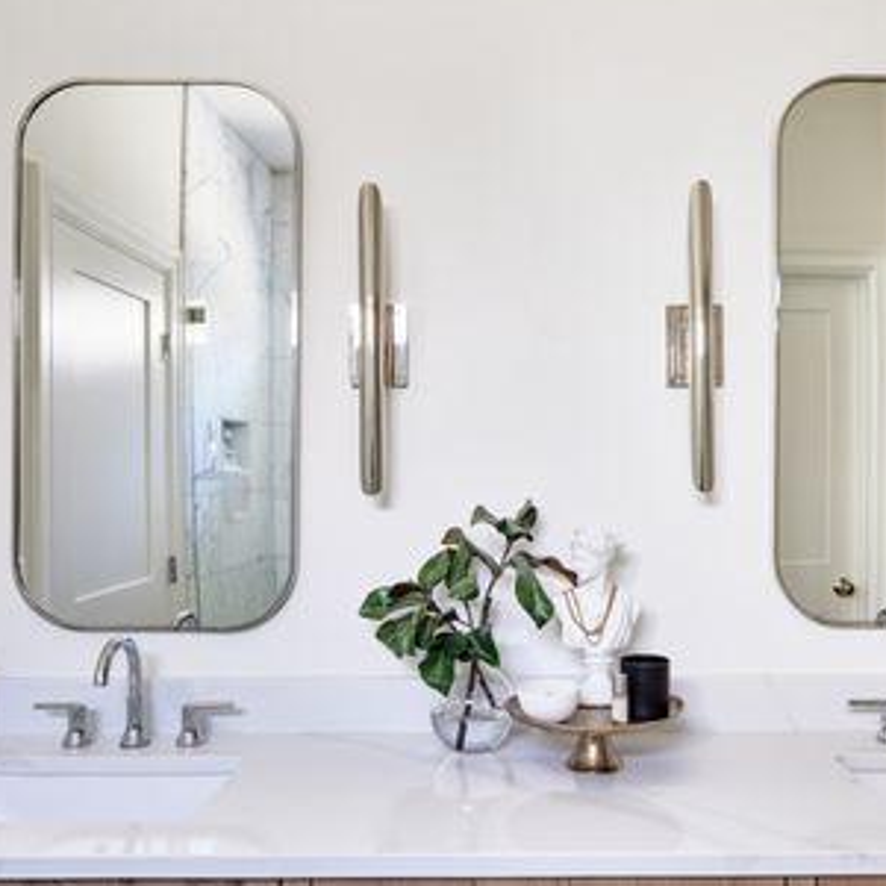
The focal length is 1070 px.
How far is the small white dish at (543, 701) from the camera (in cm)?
147.1
